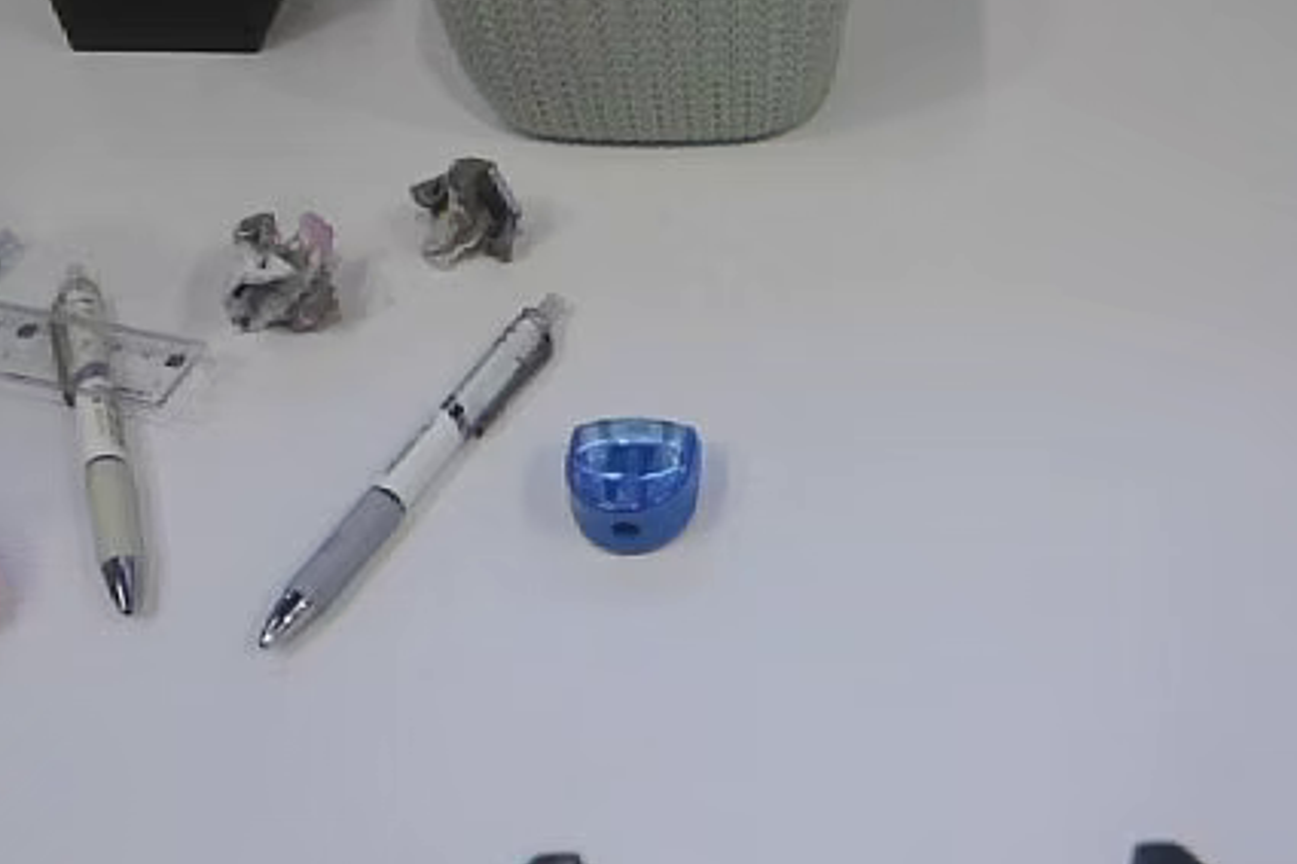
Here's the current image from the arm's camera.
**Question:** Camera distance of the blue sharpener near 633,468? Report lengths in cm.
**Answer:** 42.6

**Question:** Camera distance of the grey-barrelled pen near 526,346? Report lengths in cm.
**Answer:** 46.4

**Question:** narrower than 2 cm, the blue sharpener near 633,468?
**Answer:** nope

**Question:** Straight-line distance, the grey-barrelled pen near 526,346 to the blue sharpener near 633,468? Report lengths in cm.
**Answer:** 6.8

